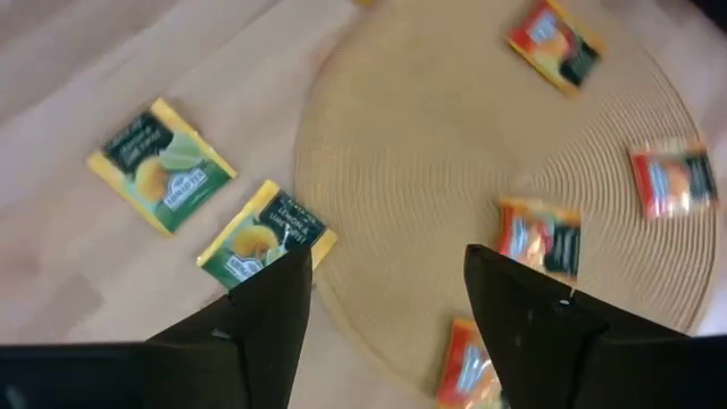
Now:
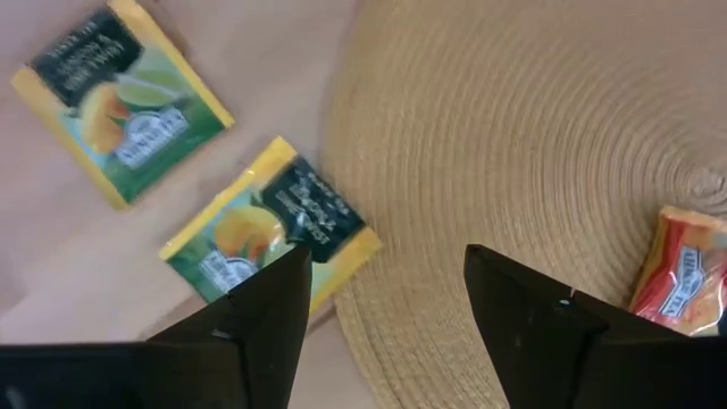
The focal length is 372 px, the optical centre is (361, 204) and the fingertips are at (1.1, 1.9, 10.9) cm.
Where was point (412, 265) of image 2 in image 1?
[358, 249]
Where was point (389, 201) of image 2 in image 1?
[339, 212]
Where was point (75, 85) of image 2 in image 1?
[131, 160]
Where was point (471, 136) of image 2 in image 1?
[385, 169]
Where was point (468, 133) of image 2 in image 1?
[383, 168]
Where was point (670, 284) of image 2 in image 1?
[510, 240]
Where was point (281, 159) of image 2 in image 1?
[270, 193]
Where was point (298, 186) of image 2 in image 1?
[282, 209]
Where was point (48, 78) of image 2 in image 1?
[113, 158]
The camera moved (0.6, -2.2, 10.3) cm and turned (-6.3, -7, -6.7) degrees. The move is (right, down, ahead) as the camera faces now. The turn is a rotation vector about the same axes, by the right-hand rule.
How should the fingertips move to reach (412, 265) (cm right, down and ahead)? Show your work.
Match in image 1: (358, 249)
Lens distortion: small
Without the rotation = (358, 249) rotated by (6.3, 7, 6.7) degrees = (401, 210)
Shift in y = 210 - 265 = -55 px
Pixels from centre = 210 - 204 = 6 px
Depth = (focal length * move down - pixels from centre * move ahead) / shift = (372 * (-2.2) - 6 * 10.3) / (-55) = (-818.4 - 61.8) / (-55) = -880.2 / (-55) = 16.0 cm
Right of the camera = (x - centre x) * depth / focal length = (412 - 361) * 16.0 / 372 = 2.2 cm
Down from the camera = (y - centre y) * depth / focal length = (265 - 204) * 16.0 / 372 = 2.6 cm
From the fingertips = (right, down, depth) - fingertips = (2.2, 2.6, 16.0) - (1.1, 1.9, 10.9) = (1.1, 0.7, 5.1) cm
Between the fingers? no
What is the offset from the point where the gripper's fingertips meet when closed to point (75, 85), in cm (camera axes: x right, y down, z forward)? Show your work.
Match in image 1: (131, 160)
Lens distortion: small
Without the rotation = (131, 160) rotated by (6.3, 7, 6.7) degrees = (194, 99)
Shift in x = 194 - 75 = 119 px
Pixels from centre = 194 - 361 = -167 px
Depth = (focal length * move right - pixels from centre * move ahead) / shift = (372 * 0.6 - (-167) * 10.3) / 119 = (223.2 - (-1720.1)) / 119 = 1943.3 / 119 = 16.3 cm
Right of the camera: about -12.7 cm
Down from the camera: about -5.3 cm
From the fingertips = (right, down, depth) - fingertips = (-12.7, -5.3, 16.3) - (1.1, 1.9, 10.9) = (-13.8, -7.2, 5.4) cm
Between the fingers? no
